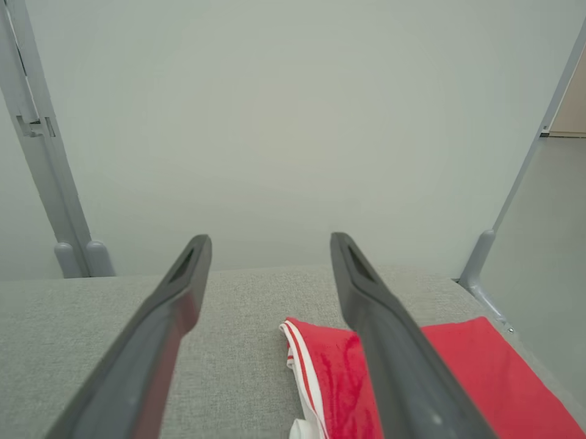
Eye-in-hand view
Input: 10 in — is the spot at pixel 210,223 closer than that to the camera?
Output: No.
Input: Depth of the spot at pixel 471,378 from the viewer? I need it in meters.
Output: 0.253 m.
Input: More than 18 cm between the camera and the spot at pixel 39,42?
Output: Yes.
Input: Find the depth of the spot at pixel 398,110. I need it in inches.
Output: 23.7 in.
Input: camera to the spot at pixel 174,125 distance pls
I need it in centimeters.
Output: 52.6 cm.
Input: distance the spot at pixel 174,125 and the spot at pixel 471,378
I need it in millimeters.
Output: 541 mm.
